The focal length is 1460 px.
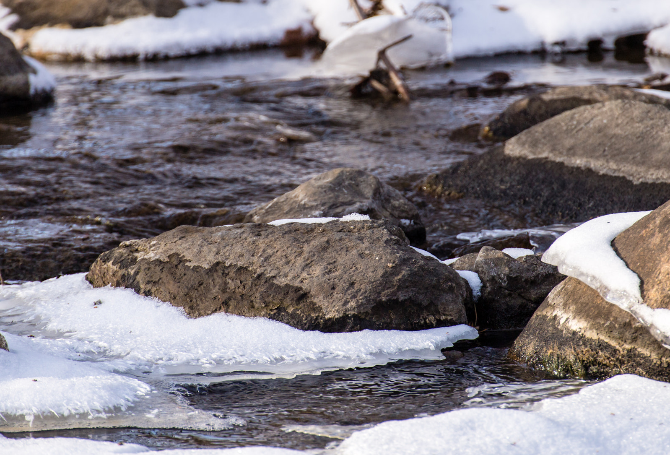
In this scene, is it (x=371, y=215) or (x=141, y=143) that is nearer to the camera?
(x=371, y=215)

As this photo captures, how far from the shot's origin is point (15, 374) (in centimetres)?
539

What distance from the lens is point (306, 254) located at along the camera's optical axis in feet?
22.9

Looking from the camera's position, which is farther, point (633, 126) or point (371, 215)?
point (633, 126)

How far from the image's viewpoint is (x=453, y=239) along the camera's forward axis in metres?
9.85

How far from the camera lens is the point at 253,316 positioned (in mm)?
6693

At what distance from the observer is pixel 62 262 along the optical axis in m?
9.07

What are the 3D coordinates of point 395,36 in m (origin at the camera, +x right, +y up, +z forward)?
(0.71, 2.25, 17.14)

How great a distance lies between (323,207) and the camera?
8760mm

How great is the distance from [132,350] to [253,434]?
1728mm

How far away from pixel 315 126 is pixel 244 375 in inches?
440

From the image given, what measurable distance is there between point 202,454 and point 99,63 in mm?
22861

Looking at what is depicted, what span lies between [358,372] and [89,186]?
6843 mm

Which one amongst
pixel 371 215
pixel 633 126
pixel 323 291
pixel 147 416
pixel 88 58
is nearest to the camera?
pixel 147 416

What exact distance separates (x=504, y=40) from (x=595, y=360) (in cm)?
2118

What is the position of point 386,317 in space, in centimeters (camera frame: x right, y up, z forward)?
(23, -40, 651)

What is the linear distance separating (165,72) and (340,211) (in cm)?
1585

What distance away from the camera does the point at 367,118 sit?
57.8 feet

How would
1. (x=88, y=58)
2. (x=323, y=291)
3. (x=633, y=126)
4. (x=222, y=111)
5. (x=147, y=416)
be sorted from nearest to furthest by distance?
(x=147, y=416), (x=323, y=291), (x=633, y=126), (x=222, y=111), (x=88, y=58)

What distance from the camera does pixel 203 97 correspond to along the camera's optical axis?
783 inches

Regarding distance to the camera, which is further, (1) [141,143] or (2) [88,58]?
(2) [88,58]

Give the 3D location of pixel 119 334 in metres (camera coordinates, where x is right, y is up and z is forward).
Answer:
(-0.97, -0.48, 6.61)

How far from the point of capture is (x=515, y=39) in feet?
86.5
